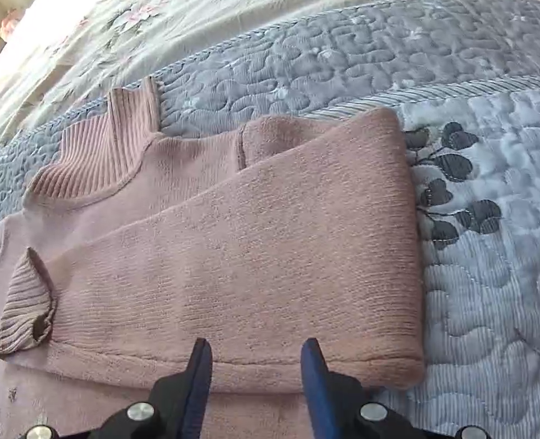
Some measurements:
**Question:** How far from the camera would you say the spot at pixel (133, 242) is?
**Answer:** I'd say 24.7 cm.

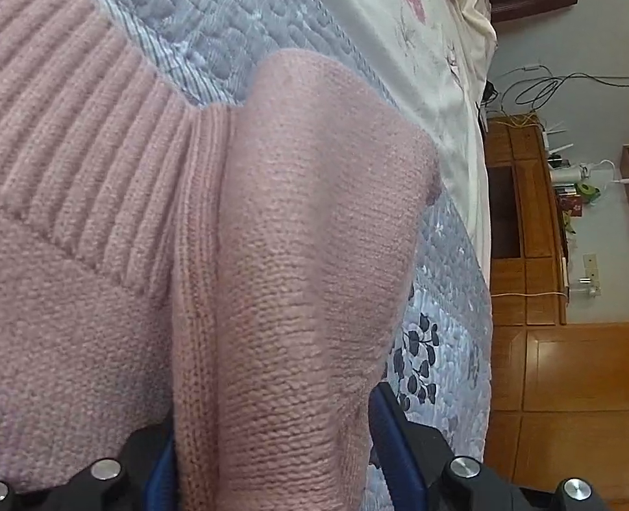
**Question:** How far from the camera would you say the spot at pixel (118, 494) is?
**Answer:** I'd say 6.1 cm.

